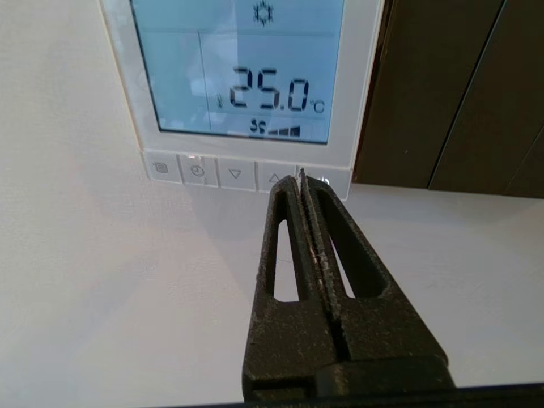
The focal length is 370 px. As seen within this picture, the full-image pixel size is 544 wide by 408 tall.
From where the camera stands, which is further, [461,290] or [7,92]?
[461,290]

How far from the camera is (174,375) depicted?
0.34 meters

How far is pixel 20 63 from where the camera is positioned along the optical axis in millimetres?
164

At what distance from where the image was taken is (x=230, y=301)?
256 millimetres

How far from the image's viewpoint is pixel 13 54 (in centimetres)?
16.1

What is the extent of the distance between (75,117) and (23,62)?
32 millimetres

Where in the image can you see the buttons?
[237, 172]

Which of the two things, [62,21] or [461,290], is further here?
[461,290]

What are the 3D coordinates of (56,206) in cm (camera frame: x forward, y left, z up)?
(21.9, 13.4, -0.2)

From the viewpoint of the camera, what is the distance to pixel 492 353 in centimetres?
25.4

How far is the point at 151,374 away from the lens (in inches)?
13.62

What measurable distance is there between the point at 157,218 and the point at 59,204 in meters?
0.06

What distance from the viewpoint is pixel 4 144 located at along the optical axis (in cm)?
19.4

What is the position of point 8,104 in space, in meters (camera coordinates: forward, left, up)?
(0.178, 0.135, 0.051)

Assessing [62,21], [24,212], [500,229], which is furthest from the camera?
[24,212]

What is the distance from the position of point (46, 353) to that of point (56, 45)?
1.060 ft

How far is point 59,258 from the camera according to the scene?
0.827 ft

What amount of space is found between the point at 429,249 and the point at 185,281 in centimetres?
15.4
